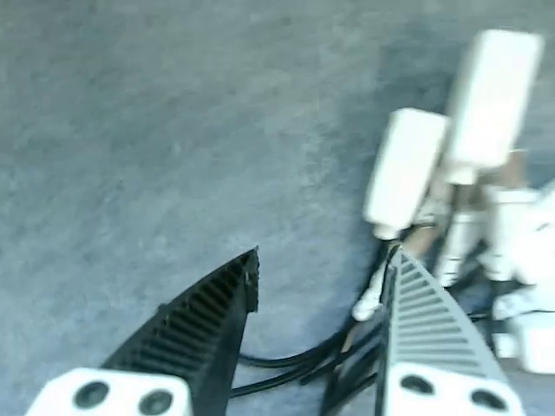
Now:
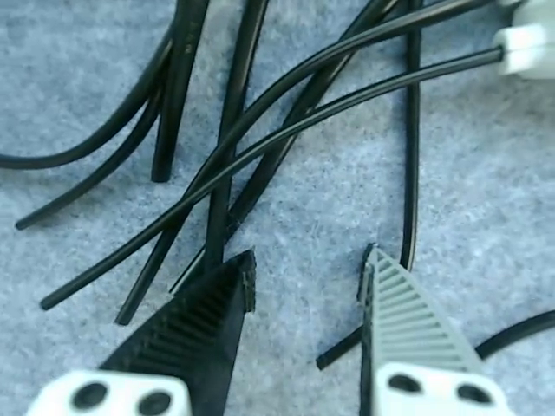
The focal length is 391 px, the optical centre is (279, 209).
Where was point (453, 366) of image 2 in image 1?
on the gripper
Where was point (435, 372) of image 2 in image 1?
on the gripper
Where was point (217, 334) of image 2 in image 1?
on the gripper
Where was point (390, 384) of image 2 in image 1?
on the gripper
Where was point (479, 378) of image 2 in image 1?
on the gripper
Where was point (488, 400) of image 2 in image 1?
on the gripper
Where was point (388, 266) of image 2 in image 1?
on the gripper
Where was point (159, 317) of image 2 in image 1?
on the gripper
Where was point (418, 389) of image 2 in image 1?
on the gripper
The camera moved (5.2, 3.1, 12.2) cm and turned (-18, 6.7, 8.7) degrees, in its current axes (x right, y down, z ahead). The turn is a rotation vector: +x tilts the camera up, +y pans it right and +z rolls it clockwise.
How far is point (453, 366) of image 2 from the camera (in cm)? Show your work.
In image 1: it moves with the camera, so can't triangulate
Depth: about 8.1 cm
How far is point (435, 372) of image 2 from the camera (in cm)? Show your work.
In image 1: it moves with the camera, so can't triangulate
Depth: about 7.7 cm
